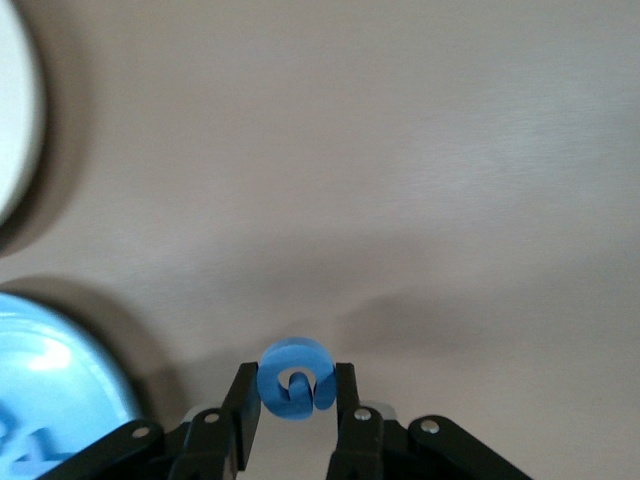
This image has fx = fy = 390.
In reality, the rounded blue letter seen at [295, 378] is 3.0 cm wide.
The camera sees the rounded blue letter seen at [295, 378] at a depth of 15.1 cm.
